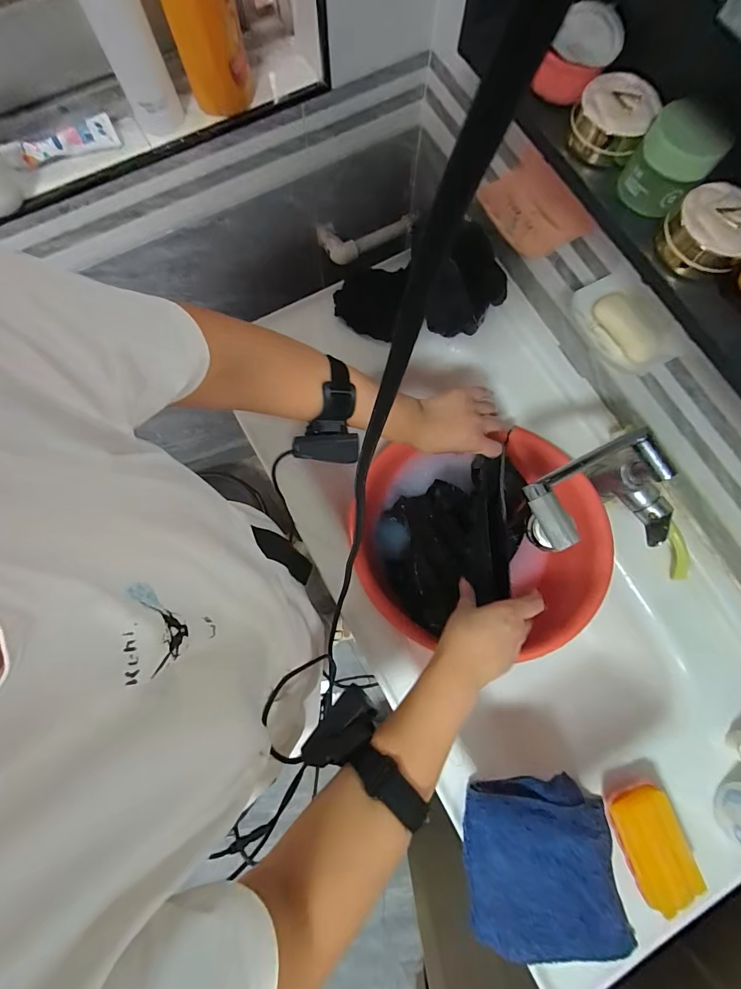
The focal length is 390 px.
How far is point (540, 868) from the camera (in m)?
0.469
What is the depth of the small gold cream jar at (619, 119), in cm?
37.1
